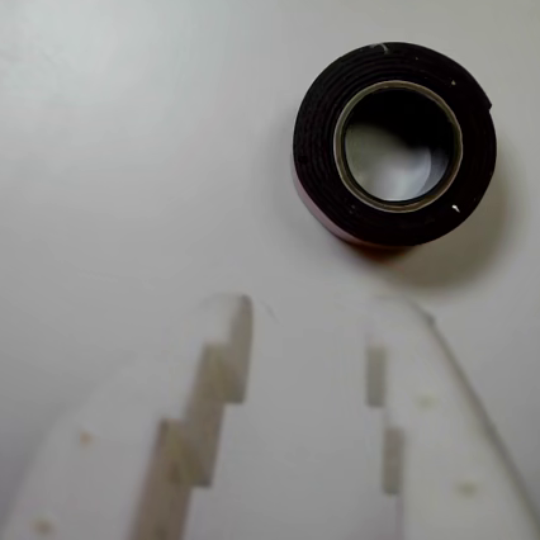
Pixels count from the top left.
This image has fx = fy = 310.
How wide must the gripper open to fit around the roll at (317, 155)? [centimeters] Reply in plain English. Width-wise, the roll at (317, 155) comes in at 10.1 centimeters.
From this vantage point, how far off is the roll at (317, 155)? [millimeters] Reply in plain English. The roll at (317, 155) appears at a camera distance of 152 millimeters.
